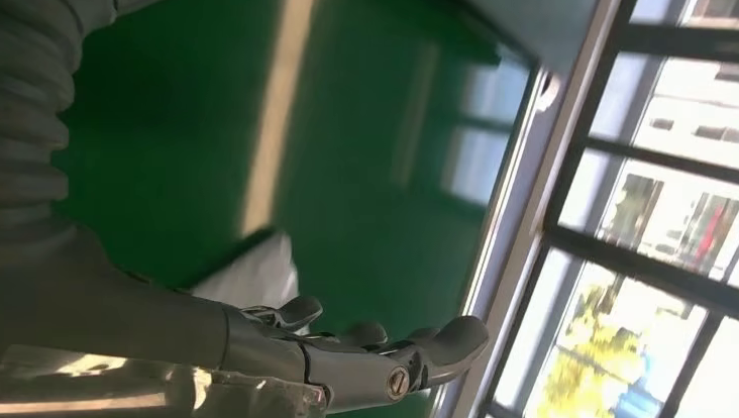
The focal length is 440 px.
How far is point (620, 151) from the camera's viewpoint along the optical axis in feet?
9.75

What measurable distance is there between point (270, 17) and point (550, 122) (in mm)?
2917

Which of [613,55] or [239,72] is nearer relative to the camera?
[239,72]

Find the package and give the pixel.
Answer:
(256,270)

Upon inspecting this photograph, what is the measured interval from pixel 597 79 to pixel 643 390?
2144mm

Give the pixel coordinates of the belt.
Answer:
(343,154)

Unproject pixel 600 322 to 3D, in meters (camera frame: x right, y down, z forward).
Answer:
(1.635, 0.807, 3.057)

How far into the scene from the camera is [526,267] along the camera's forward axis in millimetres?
3173

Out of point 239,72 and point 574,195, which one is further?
point 574,195

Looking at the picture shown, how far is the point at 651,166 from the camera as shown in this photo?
2899 millimetres

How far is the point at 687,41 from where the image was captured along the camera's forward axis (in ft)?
9.18

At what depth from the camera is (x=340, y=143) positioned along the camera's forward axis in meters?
0.47

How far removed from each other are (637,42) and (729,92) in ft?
2.08

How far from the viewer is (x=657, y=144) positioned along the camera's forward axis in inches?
116.53

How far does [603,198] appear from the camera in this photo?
3.08 metres

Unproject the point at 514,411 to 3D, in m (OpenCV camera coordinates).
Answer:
(1.138, 1.595, 3.368)

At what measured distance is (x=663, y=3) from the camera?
293.6cm

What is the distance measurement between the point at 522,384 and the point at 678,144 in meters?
2.06
